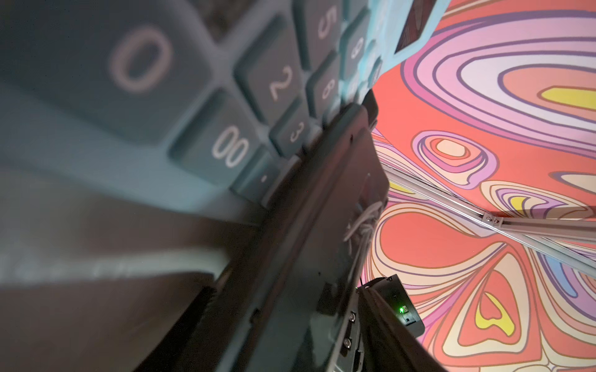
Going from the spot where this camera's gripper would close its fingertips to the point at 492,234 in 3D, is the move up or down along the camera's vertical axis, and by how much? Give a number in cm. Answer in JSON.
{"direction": "down", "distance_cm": 8.9}

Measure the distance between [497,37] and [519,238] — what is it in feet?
2.036

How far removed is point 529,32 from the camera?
0.548 ft

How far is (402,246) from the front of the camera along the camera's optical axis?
0.639 metres

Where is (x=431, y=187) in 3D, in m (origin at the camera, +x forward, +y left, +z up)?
(0.632, -0.401, -0.012)

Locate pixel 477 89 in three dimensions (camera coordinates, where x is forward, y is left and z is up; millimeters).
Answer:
(243, -208, 102)

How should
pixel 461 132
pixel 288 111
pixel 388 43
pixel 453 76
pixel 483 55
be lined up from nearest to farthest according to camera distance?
pixel 288 111, pixel 388 43, pixel 483 55, pixel 453 76, pixel 461 132

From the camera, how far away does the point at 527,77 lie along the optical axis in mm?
202

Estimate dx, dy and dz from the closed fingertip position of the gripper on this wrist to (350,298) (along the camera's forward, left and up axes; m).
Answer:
(0.011, -0.026, -0.005)

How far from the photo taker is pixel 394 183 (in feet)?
2.184

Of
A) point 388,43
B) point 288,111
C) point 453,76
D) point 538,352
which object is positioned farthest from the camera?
point 538,352

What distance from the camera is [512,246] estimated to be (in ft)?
1.931

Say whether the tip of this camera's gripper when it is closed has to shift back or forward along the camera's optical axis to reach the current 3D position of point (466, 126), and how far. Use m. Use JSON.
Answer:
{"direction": "forward", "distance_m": 0.218}

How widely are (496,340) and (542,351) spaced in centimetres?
10.2

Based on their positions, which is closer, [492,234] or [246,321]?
[246,321]

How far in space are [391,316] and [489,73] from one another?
266mm

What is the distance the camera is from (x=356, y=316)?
0.081 meters

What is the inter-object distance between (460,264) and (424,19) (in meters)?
0.707

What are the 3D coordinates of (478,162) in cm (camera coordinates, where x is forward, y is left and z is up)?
(39.2, -33.8, 3.6)

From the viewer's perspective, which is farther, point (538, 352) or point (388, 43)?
point (538, 352)

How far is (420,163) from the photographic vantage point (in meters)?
0.522

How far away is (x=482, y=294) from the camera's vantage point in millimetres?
585

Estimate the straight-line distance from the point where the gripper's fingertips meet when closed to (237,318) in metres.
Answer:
0.044

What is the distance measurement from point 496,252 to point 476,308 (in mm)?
158

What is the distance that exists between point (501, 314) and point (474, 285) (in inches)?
3.50

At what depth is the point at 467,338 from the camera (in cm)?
57.6

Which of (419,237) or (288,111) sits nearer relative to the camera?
(288,111)
